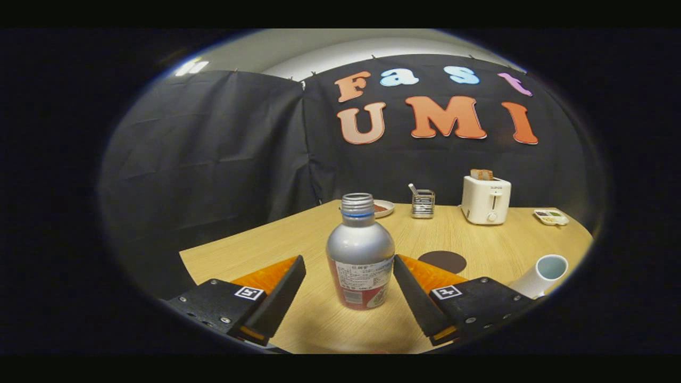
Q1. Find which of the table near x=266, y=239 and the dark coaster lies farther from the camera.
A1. The table

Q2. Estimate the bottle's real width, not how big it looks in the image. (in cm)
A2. 6.8 cm

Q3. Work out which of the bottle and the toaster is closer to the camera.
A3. The bottle

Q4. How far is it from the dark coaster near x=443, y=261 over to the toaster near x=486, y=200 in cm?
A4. 27.9 cm

